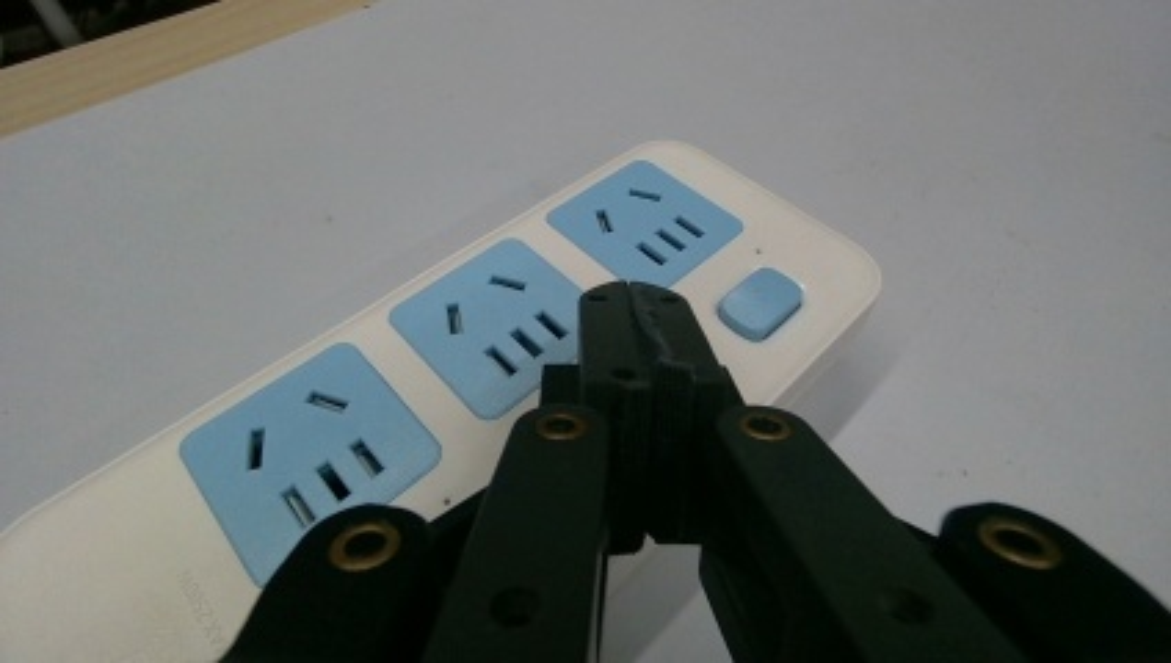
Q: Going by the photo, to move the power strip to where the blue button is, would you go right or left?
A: Right
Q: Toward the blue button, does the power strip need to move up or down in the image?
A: Up
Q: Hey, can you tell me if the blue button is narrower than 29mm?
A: Yes
